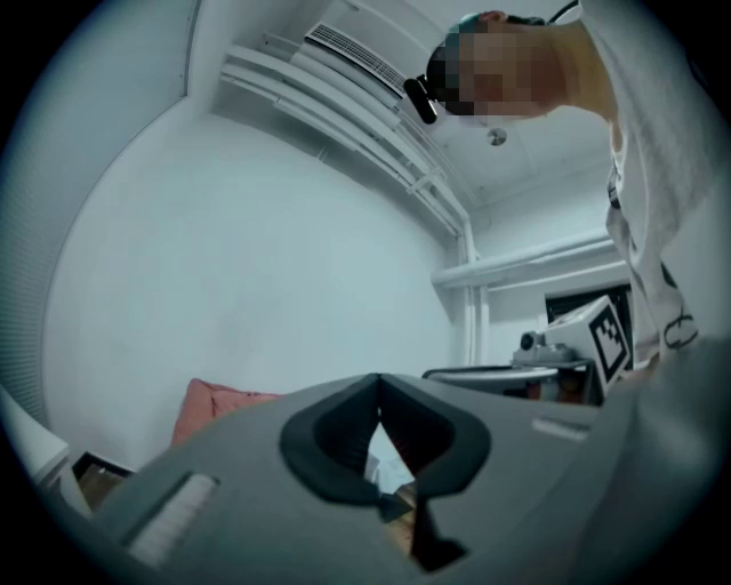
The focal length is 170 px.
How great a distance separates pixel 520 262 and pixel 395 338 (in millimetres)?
1359

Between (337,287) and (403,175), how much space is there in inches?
50.12

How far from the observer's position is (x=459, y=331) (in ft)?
6.899

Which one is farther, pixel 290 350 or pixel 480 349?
pixel 480 349

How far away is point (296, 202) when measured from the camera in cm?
113.9

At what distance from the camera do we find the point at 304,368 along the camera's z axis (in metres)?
1.002

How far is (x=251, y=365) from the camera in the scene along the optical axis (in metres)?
0.816

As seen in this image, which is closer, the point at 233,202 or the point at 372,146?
the point at 233,202

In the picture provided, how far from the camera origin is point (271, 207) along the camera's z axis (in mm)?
1020

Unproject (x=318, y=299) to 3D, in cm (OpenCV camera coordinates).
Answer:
(-37.2, 5.8, 114.4)

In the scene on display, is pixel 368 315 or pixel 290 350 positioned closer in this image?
pixel 290 350

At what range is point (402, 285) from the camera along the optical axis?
1.695m

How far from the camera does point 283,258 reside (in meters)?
1.037

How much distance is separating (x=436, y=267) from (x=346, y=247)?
134.0 cm

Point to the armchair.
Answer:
(211, 403)

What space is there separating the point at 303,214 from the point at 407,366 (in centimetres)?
160.1

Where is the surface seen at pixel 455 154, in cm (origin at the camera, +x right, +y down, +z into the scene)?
(99.4, -164.8, 162.0)

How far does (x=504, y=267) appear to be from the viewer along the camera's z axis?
4.617 feet
